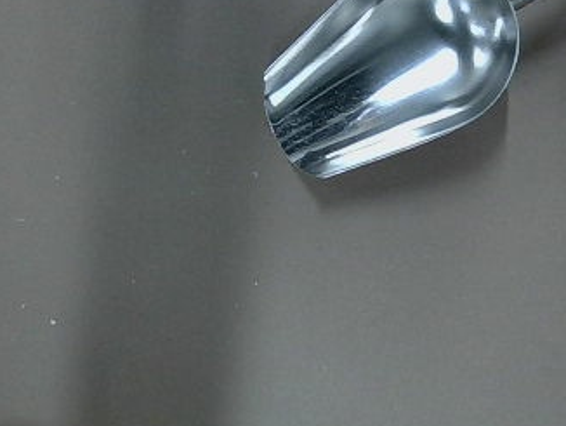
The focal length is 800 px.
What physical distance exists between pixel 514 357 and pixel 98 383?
0.24 meters

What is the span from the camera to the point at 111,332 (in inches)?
18.45

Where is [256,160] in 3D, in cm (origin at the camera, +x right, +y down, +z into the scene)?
(-1.5, -3.0, 46.7)

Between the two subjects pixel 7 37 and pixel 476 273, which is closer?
pixel 476 273

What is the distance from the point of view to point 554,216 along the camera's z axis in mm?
446

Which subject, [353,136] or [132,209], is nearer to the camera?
[353,136]

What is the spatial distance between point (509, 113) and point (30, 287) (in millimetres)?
293

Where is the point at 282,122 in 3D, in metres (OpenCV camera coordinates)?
(0.000, -0.051, 0.451)

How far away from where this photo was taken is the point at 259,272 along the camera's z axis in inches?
18.18

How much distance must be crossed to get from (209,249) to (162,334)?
0.180 ft

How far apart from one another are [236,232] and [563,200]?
0.614 ft

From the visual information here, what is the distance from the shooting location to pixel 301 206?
0.46 metres

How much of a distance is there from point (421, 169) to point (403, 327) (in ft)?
0.30

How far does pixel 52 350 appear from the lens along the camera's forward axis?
0.47 m

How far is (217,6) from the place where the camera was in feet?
1.56

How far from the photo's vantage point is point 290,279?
46.0cm

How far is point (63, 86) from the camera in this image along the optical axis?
482mm

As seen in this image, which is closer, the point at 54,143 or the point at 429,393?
the point at 429,393

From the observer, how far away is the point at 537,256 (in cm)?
44.5

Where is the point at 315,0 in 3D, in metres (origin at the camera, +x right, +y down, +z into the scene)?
(0.019, -0.125, 0.470)

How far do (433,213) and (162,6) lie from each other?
0.20m
